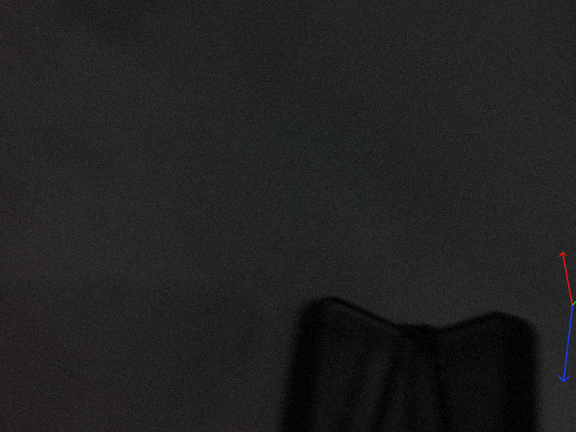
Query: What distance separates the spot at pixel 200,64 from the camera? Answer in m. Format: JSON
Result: {"value_m": 0.254}
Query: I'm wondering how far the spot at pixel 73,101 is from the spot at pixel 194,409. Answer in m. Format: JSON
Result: {"value_m": 0.126}
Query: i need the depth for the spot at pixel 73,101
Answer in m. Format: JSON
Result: {"value_m": 0.205}
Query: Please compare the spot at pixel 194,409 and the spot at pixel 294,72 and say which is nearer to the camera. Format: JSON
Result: {"value": "spot at pixel 194,409"}
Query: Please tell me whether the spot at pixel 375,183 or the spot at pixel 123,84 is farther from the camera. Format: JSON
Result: {"value": "spot at pixel 375,183"}
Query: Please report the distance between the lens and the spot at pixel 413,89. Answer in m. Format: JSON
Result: {"value_m": 0.375}
